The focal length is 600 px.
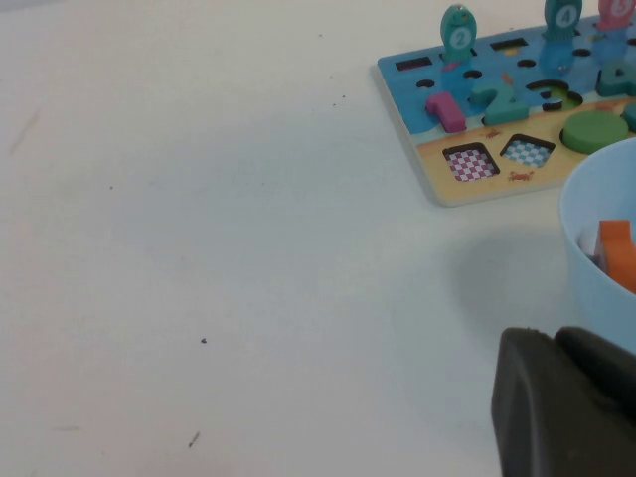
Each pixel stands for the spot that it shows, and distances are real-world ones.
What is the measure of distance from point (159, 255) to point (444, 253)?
0.566ft

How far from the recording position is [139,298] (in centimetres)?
35.0

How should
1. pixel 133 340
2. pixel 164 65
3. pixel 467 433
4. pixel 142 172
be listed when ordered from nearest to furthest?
1. pixel 467 433
2. pixel 133 340
3. pixel 142 172
4. pixel 164 65

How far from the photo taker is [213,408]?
0.945ft

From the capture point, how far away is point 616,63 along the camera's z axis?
1.430 ft

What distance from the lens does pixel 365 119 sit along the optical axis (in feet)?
1.50

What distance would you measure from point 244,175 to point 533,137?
0.20 m

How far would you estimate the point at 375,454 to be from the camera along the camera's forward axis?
0.26m

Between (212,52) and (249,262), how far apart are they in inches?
11.41

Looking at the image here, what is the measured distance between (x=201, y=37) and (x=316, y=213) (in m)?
0.30

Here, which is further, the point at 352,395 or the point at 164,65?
the point at 164,65

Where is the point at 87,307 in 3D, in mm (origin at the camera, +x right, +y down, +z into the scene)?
(-134, 36, 350)

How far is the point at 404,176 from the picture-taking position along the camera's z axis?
15.77 inches

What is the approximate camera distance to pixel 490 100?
0.43 m

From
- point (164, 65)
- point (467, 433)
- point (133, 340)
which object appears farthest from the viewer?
point (164, 65)

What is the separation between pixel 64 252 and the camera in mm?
388

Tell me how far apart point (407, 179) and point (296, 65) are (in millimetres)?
195

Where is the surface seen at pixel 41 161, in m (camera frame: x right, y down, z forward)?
(-0.214, -0.064, 0.467)

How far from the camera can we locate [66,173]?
452 millimetres

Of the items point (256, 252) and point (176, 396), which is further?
point (256, 252)

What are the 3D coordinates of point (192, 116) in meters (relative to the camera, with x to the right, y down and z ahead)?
(-0.103, -0.103, 0.490)

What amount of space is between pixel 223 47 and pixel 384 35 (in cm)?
15.1
